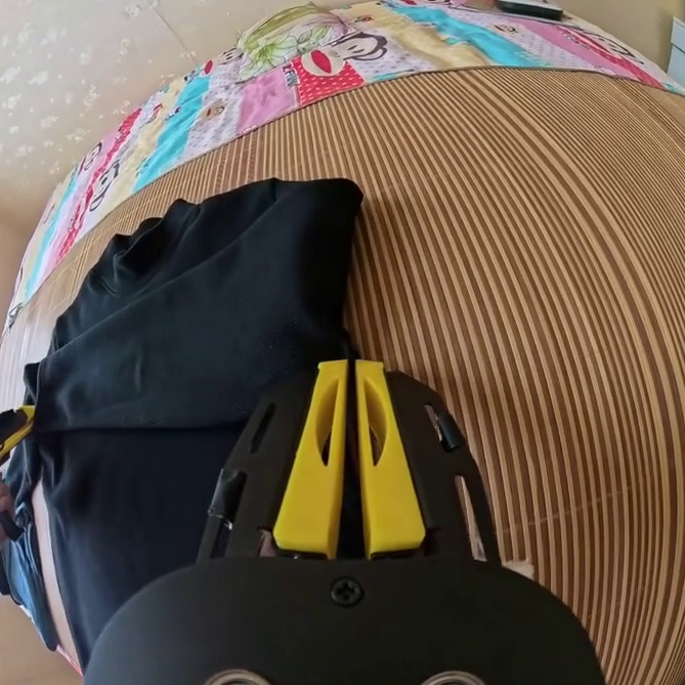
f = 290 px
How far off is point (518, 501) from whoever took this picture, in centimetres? 13
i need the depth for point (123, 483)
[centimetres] 21
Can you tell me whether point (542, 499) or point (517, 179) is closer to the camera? point (542, 499)
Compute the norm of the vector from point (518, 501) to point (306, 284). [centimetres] 19
